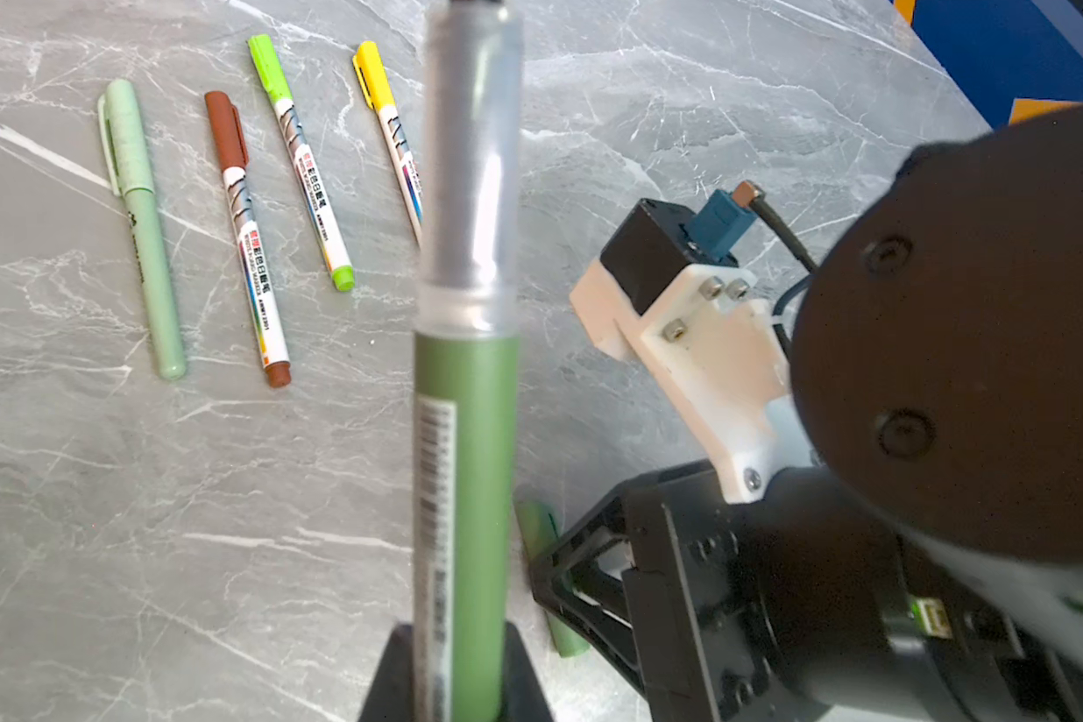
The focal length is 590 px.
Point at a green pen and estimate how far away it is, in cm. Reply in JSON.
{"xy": [116, 105], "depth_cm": 26.6}
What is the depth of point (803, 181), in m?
0.396
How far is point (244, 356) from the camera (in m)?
0.248
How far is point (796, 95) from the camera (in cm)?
43.3
